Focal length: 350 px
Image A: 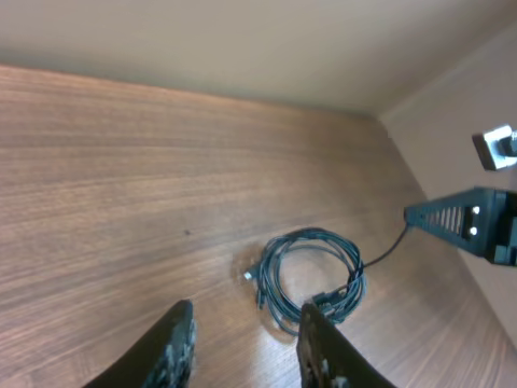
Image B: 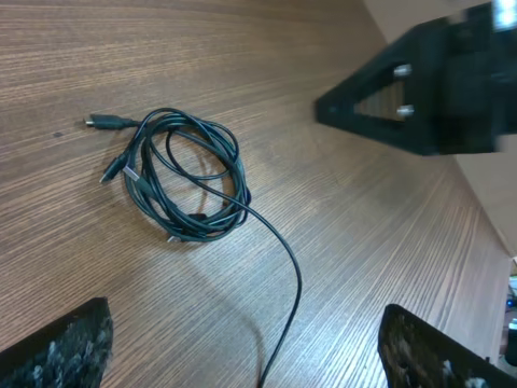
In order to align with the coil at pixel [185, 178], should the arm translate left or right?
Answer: left
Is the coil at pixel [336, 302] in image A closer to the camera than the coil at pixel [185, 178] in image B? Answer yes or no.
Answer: no
